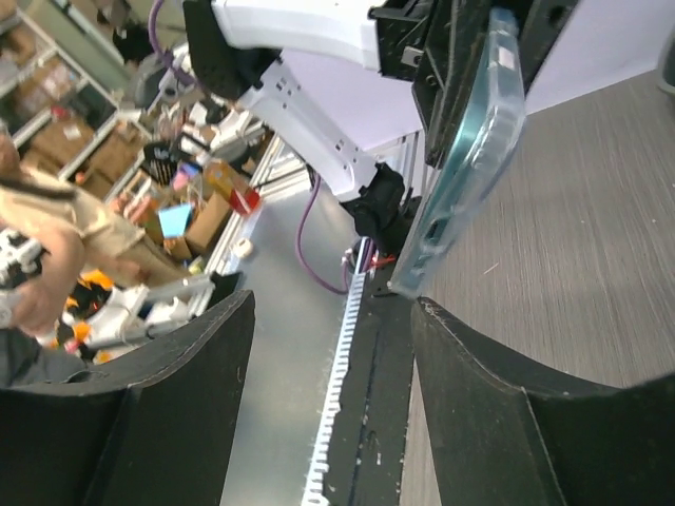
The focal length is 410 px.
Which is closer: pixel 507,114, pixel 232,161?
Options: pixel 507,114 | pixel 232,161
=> pixel 507,114
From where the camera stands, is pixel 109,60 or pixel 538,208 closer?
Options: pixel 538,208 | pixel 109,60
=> pixel 538,208
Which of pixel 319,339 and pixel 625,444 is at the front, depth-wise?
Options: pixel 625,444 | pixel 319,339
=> pixel 625,444
